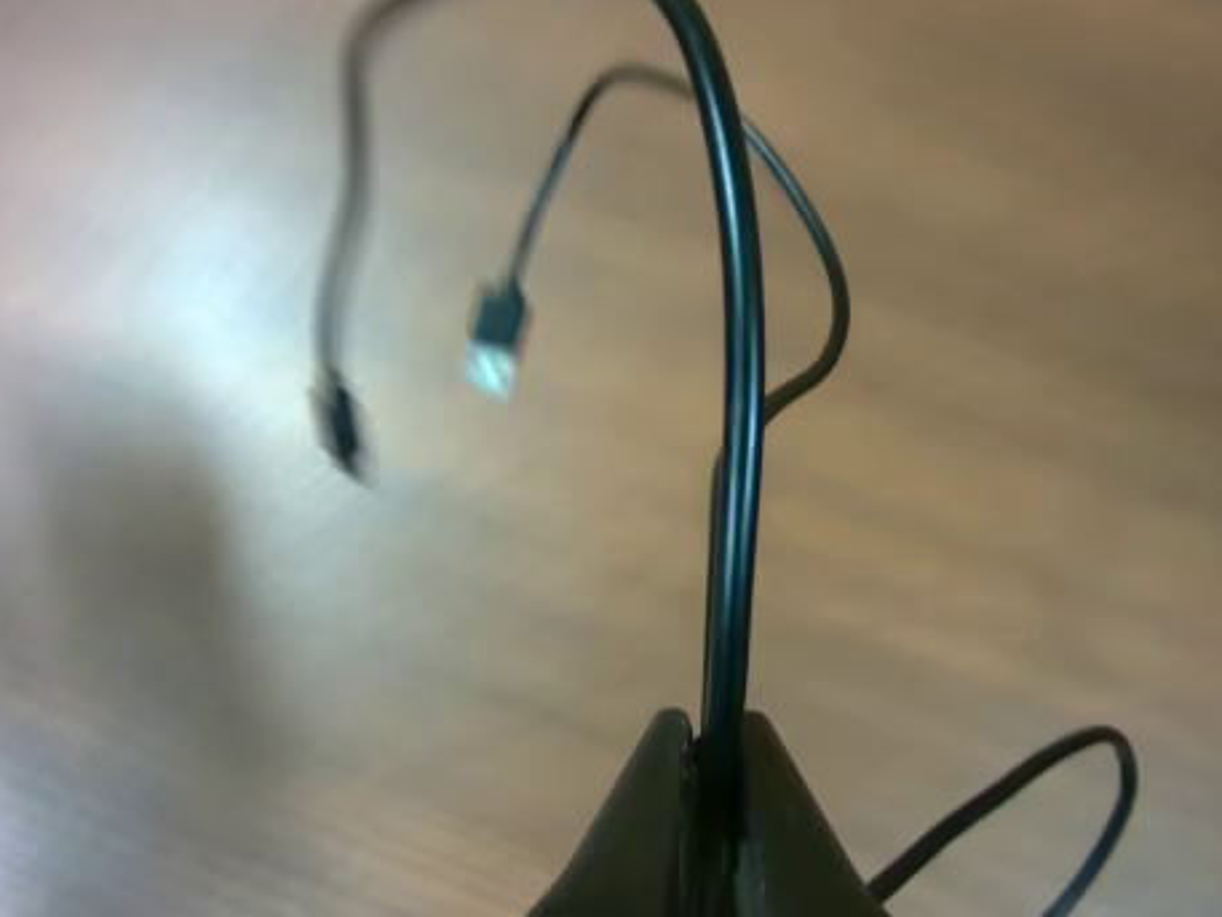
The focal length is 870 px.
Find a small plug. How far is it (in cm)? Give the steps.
Position in the image: (498, 316)
Endpoints: (485, 391), (508, 281)
Apparent size = √((508 − 485)² + (391 − 281)²) = 112 px
Physical size ≈ 5.4 cm
Depth = focal length × physical size / apparent size = 870 × 5.4 / 112 = 41.9 cm
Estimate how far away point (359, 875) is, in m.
0.340
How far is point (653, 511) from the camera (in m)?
0.382
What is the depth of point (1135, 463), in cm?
39.9
